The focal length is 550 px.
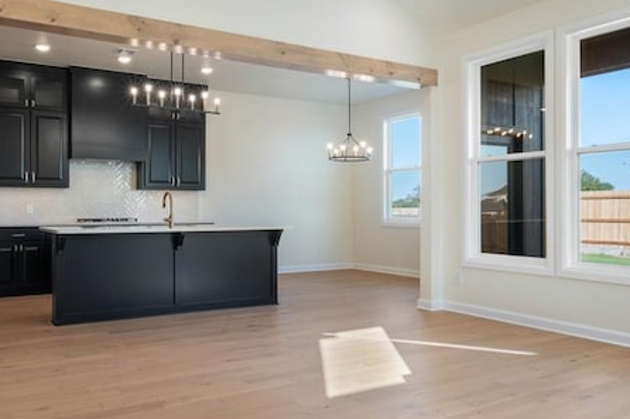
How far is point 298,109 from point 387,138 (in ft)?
5.37

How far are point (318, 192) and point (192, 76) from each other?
10.5 feet

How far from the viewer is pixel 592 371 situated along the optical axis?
3.92 m

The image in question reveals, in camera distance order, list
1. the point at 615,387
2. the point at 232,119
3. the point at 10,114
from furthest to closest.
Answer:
the point at 232,119 → the point at 10,114 → the point at 615,387

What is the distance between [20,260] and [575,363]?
620 centimetres

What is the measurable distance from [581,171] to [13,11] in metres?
4.78

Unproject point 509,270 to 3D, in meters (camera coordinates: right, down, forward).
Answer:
(1.87, 0.59, 5.53)

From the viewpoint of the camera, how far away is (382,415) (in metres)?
2.99

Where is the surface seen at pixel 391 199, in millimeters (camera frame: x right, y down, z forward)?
(1301, -174, 9551)

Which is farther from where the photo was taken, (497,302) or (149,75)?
(149,75)

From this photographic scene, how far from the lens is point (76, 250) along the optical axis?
510 centimetres

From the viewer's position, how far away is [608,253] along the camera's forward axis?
492 centimetres

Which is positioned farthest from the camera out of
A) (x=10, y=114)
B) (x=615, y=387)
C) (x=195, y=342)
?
(x=10, y=114)

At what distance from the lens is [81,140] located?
7192 millimetres

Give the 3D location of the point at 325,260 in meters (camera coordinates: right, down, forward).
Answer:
(0.17, 0.91, 9.96)

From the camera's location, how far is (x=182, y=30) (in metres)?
4.40

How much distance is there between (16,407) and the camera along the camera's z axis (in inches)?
115

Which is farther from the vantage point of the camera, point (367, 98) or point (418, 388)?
point (367, 98)

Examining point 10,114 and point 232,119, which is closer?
point 10,114

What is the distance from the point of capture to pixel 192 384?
3412 mm

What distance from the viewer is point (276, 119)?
31.0ft

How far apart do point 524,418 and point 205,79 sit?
21.3ft

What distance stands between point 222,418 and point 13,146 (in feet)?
18.0
